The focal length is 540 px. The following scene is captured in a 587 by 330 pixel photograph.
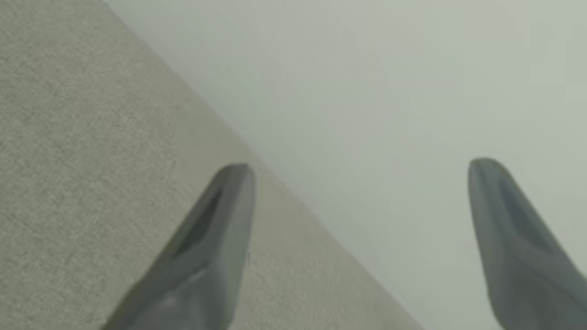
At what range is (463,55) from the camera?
0.63 metres

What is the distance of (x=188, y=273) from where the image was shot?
0.08 m

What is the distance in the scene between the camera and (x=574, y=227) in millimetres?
781

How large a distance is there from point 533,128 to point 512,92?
0.219ft

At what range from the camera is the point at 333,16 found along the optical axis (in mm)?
610

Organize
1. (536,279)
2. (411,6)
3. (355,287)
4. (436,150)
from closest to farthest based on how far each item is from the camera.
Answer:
1. (536,279)
2. (355,287)
3. (411,6)
4. (436,150)

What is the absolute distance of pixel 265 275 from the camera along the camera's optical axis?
15.30 inches

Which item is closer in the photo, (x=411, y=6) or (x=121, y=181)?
(x=121, y=181)

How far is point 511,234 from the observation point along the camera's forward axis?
81mm

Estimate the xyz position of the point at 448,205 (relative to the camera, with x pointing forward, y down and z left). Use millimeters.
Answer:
(757, 59, -220)

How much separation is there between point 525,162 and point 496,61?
0.543 ft

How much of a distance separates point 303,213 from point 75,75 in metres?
0.23

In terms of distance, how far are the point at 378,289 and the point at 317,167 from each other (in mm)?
216

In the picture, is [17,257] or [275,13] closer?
[17,257]

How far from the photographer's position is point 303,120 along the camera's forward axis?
685 mm

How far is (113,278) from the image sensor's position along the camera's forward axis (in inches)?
10.97

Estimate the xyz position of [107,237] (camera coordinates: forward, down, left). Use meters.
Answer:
(0.290, 0.036, 0.091)

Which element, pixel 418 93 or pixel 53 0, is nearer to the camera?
pixel 53 0

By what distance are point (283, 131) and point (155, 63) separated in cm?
27.2

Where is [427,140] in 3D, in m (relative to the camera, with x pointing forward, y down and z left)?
(0.699, -0.032, -0.176)

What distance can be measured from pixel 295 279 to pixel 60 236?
194mm

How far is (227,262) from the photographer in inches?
3.43

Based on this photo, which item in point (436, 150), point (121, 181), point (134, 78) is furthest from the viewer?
point (436, 150)
